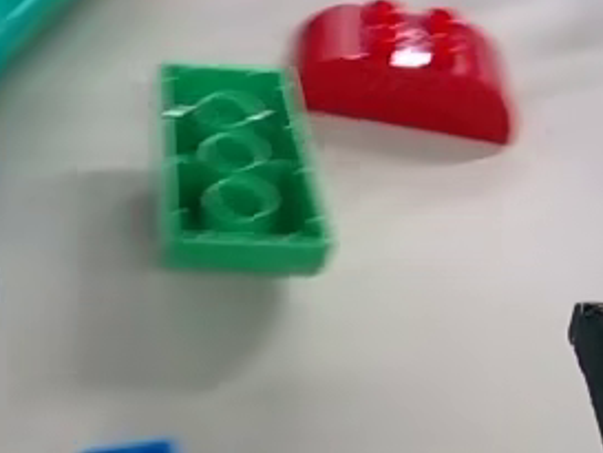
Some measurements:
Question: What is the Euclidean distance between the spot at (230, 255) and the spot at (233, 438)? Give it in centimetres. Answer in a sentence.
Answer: Taking depth into account, the spot at (230, 255) and the spot at (233, 438) are 3.5 cm apart.

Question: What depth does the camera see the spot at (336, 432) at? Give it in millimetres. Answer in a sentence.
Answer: The camera sees the spot at (336, 432) at a depth of 171 mm.

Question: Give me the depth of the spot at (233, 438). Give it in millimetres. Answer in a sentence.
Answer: The range from the camera to the spot at (233, 438) is 165 mm.

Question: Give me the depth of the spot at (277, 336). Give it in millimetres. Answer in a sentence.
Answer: From the lens, the spot at (277, 336) is about 187 mm away.

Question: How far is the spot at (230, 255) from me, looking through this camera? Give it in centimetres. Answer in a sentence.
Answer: The spot at (230, 255) has a depth from the camera of 16.8 cm.

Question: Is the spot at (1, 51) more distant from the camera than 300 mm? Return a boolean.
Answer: false

